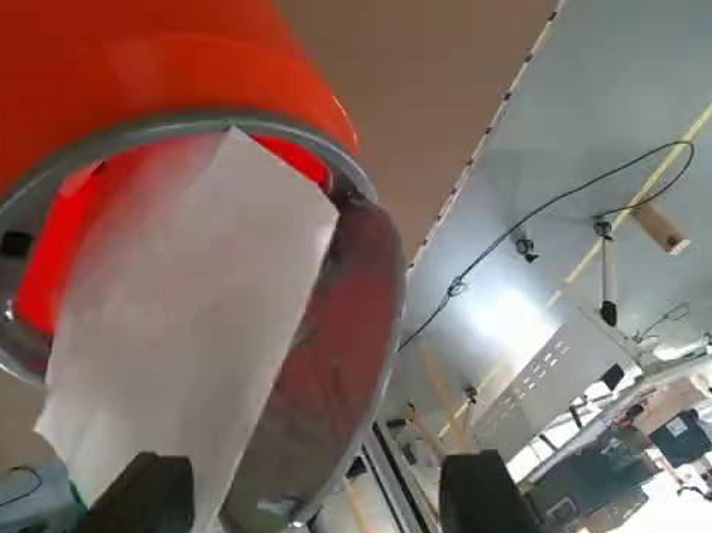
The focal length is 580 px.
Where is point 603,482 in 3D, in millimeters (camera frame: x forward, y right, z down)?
(2315, 1004, 880)

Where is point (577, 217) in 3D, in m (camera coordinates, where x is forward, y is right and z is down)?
(2.404, 0.920, -0.202)

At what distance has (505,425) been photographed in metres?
2.74

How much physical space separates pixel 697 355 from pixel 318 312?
2.41 m

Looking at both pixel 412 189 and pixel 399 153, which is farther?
pixel 412 189

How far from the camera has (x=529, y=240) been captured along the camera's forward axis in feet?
7.69

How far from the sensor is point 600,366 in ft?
7.51

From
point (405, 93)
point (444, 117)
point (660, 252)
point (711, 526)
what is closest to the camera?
point (405, 93)

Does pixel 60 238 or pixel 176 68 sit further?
pixel 60 238

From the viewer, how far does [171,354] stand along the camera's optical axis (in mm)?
180

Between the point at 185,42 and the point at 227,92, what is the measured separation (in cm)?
2.4

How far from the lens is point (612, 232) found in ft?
8.50

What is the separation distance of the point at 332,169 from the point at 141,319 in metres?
0.10

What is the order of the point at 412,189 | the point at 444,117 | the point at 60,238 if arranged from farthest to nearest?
the point at 412,189
the point at 444,117
the point at 60,238

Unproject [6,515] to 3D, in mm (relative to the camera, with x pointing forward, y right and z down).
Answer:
(2062, -1265, 904)

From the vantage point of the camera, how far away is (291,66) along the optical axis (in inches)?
8.74

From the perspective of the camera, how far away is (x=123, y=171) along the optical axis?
19.9 cm

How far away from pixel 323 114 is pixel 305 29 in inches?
8.44

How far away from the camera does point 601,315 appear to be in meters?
2.29

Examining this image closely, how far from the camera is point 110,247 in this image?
7.46 inches

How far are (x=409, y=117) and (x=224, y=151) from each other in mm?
356

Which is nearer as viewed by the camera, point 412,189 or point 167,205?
point 167,205

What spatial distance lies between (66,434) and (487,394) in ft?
10.47
